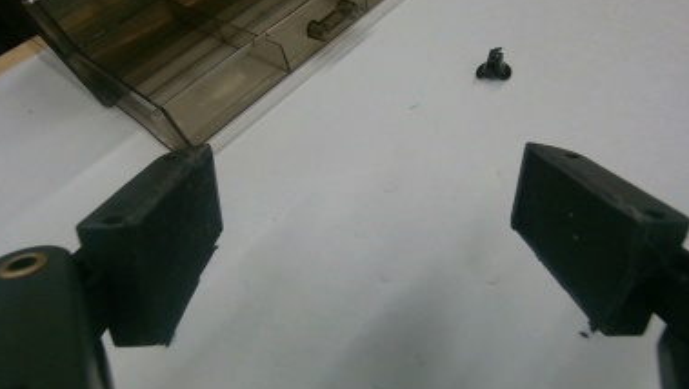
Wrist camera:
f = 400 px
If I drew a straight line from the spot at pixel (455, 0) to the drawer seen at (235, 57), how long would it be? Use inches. 5.5 in.
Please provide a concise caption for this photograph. A gripper is held open above a white work surface.
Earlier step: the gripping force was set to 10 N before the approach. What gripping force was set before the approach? The gripping force was set to 10 N.
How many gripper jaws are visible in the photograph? Two jaws
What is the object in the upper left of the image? It is a translucent brown plastic container with internal dividers.
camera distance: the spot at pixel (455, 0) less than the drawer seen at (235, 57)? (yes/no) No.
